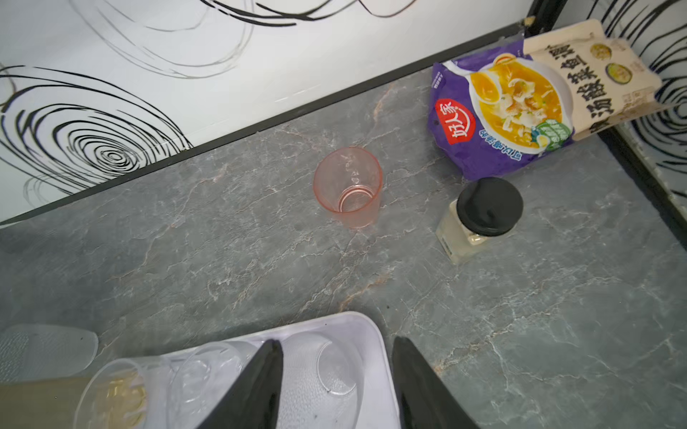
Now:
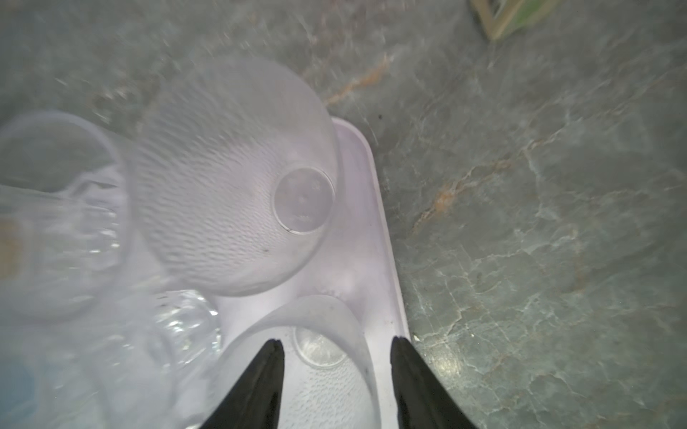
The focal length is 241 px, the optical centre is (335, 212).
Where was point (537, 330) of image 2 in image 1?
out of view
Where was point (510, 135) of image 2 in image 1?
[476, 325]
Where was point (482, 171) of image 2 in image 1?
[461, 352]
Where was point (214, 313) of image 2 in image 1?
out of view
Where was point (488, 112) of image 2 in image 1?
[459, 308]
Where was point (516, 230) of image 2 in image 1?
[492, 402]
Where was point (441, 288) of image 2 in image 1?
out of view
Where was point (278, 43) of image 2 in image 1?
[323, 255]
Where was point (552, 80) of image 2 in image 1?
[499, 288]
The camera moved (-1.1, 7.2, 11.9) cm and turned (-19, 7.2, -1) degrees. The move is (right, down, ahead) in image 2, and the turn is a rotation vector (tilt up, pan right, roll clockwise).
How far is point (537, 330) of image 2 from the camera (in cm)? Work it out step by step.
Same point in image 1: out of view, so can't triangulate
Depth by eye ≈ 16.1 cm
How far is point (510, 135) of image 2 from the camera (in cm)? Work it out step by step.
Same point in image 1: (476, 325)
Lens distortion: small, but non-square pixels can throw off triangulation
Depth by eye ≈ 16.6 cm
